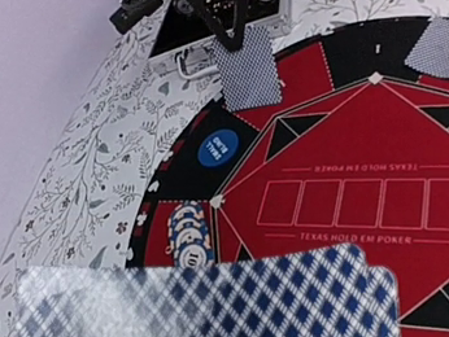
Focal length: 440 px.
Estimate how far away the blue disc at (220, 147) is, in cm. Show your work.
True span ~ 5.0 cm
Endpoints: (203, 165), (236, 132)
Apparent span = sqrt((236 - 203)**2 + (165 - 132)**2) = 47 px
Depth = focal length * true span / apparent span = 440 * 5.0 / 47 = 46.8 cm
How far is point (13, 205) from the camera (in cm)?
62.8
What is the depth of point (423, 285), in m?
0.289
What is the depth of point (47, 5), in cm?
64.5
